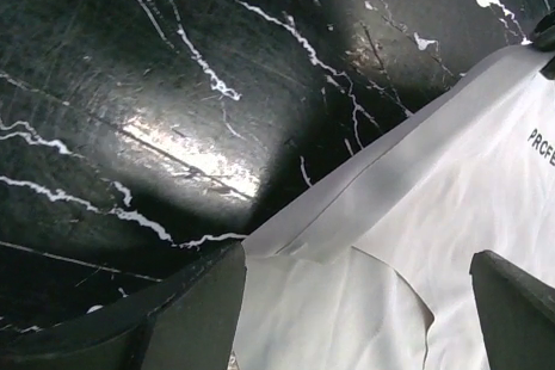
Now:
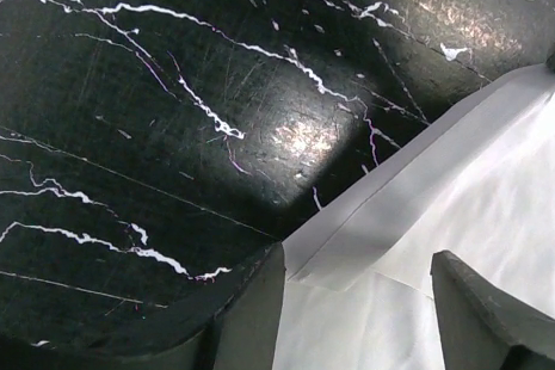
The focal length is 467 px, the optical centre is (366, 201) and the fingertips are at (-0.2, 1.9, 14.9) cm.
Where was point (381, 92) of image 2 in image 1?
[364, 71]
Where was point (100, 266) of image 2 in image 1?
[74, 229]
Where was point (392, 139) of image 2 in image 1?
[372, 116]
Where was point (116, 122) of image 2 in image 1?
[106, 66]
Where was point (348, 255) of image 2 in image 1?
[341, 226]
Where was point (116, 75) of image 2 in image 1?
[110, 14]
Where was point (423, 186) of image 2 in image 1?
[421, 156]
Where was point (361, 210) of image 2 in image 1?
[361, 178]
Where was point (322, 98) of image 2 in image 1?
[314, 69]
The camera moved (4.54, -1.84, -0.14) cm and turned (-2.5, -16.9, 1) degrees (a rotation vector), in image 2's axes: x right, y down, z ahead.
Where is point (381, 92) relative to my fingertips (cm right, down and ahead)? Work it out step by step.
Match in image 1: (364, 71)
Lens distortion: small
With the camera's turn undone = (364, 71) rotated by (2.5, 16.9, -1) degrees = (504, 41)
Parallax in x = 504 - 381 = 123 px
Pixels from centre = 504 - 366 = 138 px
Depth = (focal length * move right - pixels from centre * move ahead) / parallax = (467 * 4.54 - 138 * (-0.14)) / 123 = (2120.18 - (-19.32)) / 123 = 2139.5 / 123 = 17.4 cm
Right of the camera = (x - centre x) * depth / focal length = (381 - 366) * 17.4 / 467 = 0.6 cm
Down from the camera = (y - centre y) * depth / focal length = (92 - 201) * 17.4 / 467 = -4.1 cm
From the fingertips = (right, down, depth) - fingertips = (0.6, -4.1, 17.4) - (-0.2, 1.9, 14.9) = (0.8, -6.0, 2.5) cm
Would closing now pinch that exact spot? no
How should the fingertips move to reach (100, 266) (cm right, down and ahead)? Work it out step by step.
Match in image 1: (74, 229)
Lens distortion: small
With the camera's turn undone = (74, 229) rotated by (2.5, 16.9, -1) degrees = (240, 210)
Parallax in x = 240 - 100 = 140 px
Pixels from centre = 240 - 366 = -126 px
Depth = (focal length * move right - pixels from centre * move ahead) / parallax = (467 * 4.54 - (-126) * (-0.14)) / 140 = (2120.18 - 17.64) / 140 = 2102.54 / 140 = 15.0 cm
Right of the camera = (x - centre x) * depth / focal length = (100 - 366) * 15.0 / 467 = -8.5 cm
Down from the camera = (y - centre y) * depth / focal length = (266 - 201) * 15.0 / 467 = 2.1 cm
From the fingertips = (right, down, depth) - fingertips = (-8.5, 2.1, 15.0) - (-0.2, 1.9, 14.9) = (-8.3, 0.2, 0.1) cm
Would closing now pinch that exact spot? no
